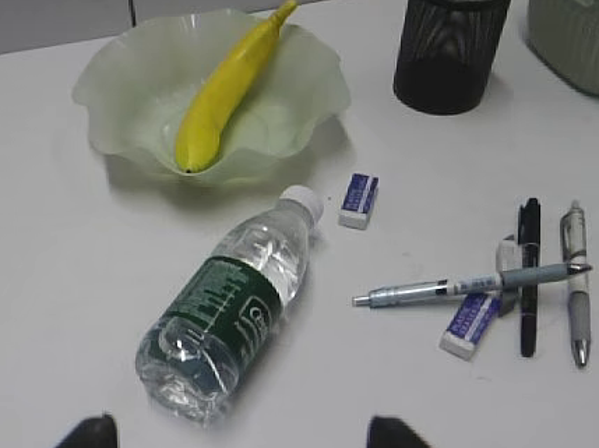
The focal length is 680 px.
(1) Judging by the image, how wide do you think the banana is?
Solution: 3.1 centimeters
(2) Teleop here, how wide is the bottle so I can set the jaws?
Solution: 5.4 centimeters
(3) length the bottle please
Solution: 16.6 centimeters
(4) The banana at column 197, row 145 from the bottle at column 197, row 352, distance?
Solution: 21.0 centimeters
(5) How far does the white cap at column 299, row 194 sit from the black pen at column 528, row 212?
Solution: 17.5 centimeters
